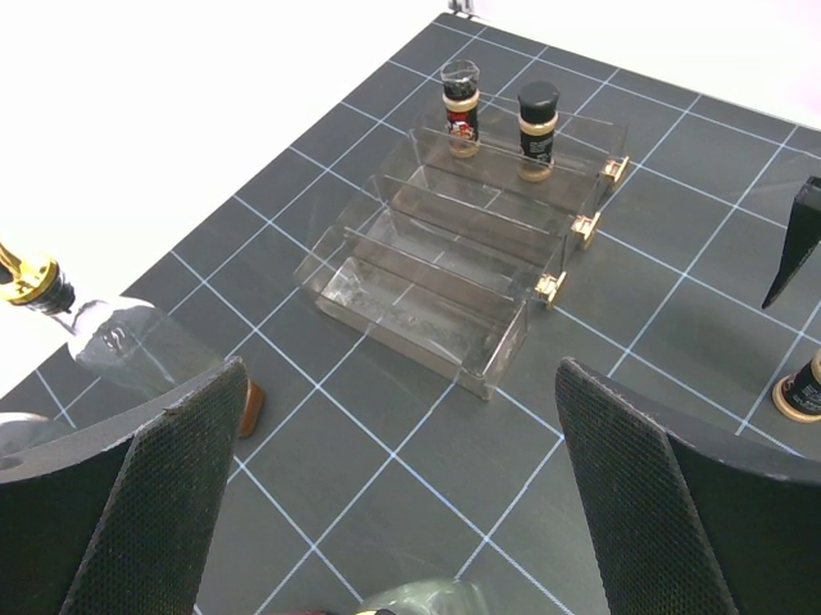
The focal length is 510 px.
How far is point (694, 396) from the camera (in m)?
0.44
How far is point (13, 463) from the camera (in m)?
0.08
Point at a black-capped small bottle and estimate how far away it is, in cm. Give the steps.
Location: (540, 95)
Opposite edges: (538, 81), (538, 181)
Size in the image = 181 − 81 = 100 px
Actual size ≈ 10.4 cm
Distance = focal length × actual size / size in the image = 510 × 10.4 / 100 = 53.0 cm
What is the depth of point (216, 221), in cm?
65.9
